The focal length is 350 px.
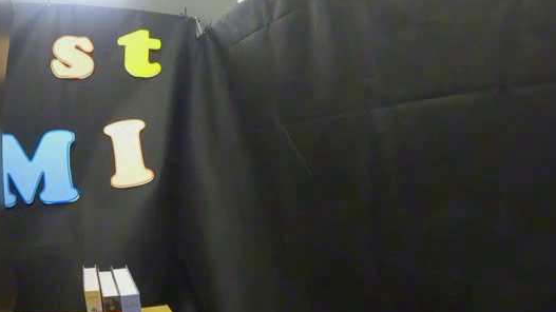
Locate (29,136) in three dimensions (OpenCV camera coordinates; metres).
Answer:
(-0.848, -0.097, 0.939)

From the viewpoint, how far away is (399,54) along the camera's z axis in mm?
657

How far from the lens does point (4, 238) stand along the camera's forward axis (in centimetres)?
55.9

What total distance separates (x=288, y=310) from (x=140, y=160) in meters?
0.773

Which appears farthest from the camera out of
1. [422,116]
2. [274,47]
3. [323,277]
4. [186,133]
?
[186,133]

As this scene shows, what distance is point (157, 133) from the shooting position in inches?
48.00

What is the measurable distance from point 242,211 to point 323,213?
0.338 metres

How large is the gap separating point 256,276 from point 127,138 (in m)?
0.722

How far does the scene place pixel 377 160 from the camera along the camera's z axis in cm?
70.3

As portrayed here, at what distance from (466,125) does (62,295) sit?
4.124 feet

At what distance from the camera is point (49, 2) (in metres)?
1.047

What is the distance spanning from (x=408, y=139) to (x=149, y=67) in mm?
1090

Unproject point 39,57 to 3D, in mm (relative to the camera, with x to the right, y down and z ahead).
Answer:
(-866, -460, 1002)

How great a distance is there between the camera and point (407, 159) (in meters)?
0.645

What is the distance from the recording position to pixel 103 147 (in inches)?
43.01

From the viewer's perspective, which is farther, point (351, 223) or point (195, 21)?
point (195, 21)

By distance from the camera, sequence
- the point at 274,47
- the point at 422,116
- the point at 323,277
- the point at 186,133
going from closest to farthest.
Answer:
the point at 422,116 < the point at 323,277 < the point at 274,47 < the point at 186,133

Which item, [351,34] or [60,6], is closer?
[351,34]

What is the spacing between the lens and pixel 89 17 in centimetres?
116.3

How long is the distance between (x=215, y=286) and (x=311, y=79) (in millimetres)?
765

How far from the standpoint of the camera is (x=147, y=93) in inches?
49.39

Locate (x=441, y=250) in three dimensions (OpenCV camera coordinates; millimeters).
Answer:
(323, 186, 568)

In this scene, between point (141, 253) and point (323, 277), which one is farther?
point (141, 253)
